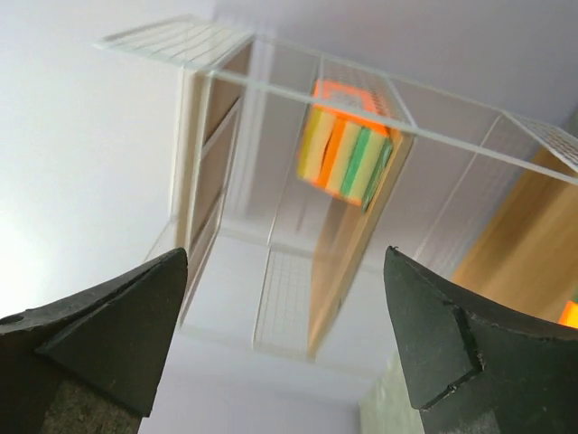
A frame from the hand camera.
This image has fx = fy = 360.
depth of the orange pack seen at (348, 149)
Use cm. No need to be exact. Close to 32 cm.
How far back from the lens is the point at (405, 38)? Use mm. 415 mm, roughly.
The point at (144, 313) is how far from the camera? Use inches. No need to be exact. Looks like 4 in.
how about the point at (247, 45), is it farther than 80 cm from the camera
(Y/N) N
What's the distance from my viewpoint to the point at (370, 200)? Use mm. Around 315 mm.
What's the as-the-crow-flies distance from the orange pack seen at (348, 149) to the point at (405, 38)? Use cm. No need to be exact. I get 20 cm.
